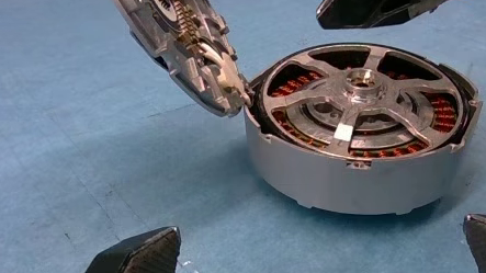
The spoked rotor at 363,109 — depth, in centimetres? 16.4 cm
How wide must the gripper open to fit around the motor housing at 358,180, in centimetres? 8.1 cm
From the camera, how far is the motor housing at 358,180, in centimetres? 14.6 cm
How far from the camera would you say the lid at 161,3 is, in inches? 5.7 in
